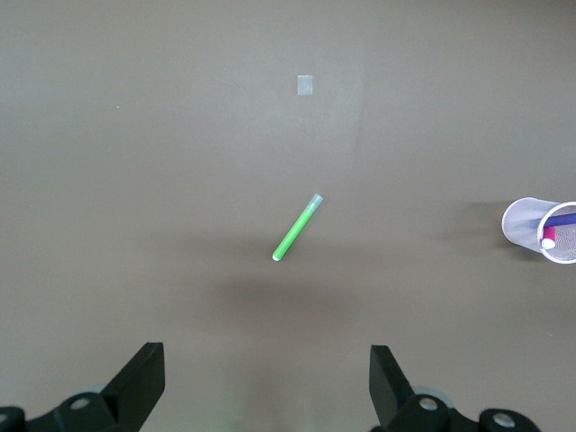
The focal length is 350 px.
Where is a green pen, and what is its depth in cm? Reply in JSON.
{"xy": [297, 229], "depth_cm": 58.3}
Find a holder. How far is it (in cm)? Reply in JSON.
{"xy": [522, 220], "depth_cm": 54.2}
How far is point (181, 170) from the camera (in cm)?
58.0
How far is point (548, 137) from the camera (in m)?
0.564
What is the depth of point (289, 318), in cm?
62.2
